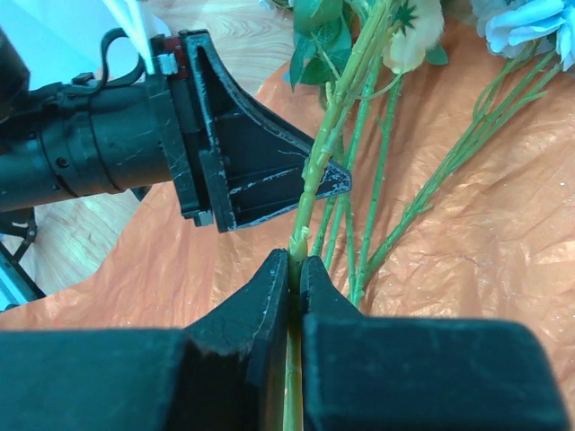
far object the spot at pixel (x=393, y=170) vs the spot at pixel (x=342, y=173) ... spot at pixel (x=393, y=170)
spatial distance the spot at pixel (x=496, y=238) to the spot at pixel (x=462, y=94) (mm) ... 110
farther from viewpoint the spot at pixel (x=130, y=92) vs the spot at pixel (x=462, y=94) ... spot at pixel (x=462, y=94)
